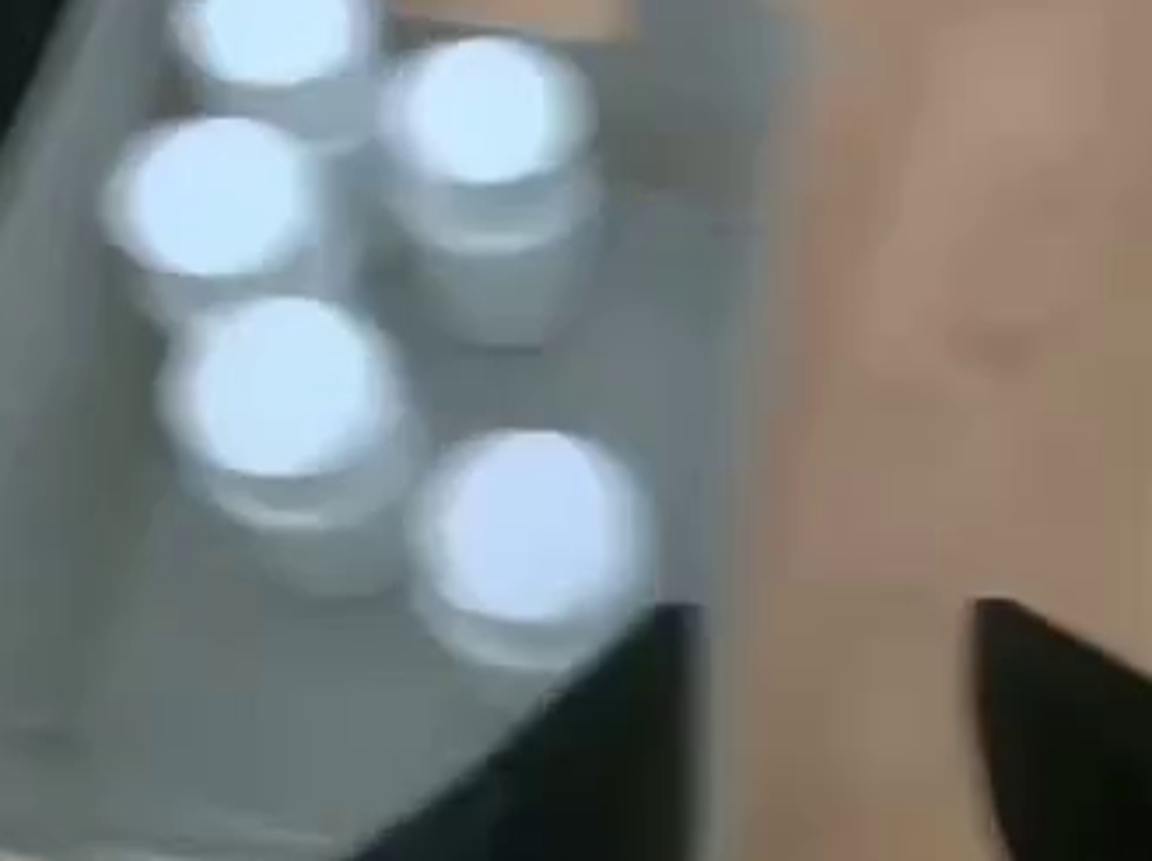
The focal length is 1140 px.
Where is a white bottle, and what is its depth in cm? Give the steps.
Pixel: (295, 425)
Opposite edges: (198, 488), (411, 410)
Size in the image = sqrt((411 - 198)**2 + (488 - 410)**2) = 227 px
Real size ~ 4.1 cm
Depth = focal length * real size / size in the image = 1140 * 4.1 / 227 = 20.6 cm
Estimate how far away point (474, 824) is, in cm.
6.5
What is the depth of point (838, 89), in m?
0.330
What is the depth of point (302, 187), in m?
0.215
